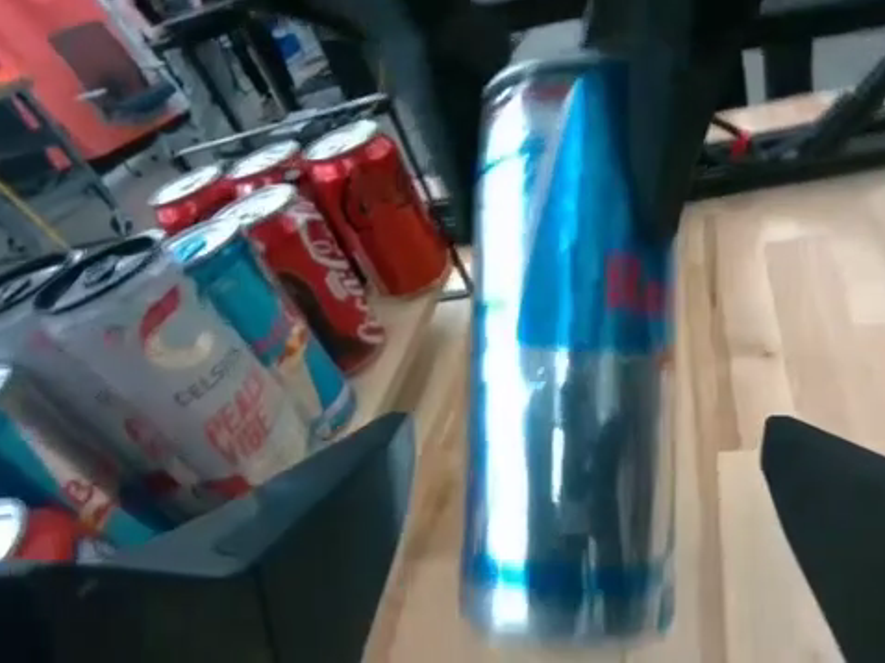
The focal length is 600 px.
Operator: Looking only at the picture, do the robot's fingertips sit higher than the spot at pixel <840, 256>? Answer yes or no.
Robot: No.
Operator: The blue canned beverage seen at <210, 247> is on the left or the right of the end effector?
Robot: For the blue canned beverage seen at <210, 247>, it's left.
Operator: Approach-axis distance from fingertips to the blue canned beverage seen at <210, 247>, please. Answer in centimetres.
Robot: About 19.9 cm.
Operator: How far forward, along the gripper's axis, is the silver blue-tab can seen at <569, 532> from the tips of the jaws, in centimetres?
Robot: It's 0.7 cm.
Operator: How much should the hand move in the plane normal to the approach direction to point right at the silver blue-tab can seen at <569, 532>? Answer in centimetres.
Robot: To center the silver blue-tab can seen at <569, 532> on the tool axis, the gripper moves 0.3 cm left and 2.6 cm down.
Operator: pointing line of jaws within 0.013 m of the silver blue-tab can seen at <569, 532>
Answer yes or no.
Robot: No.
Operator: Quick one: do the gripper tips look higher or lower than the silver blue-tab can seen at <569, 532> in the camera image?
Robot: The gripper tips are higher in the camera image.
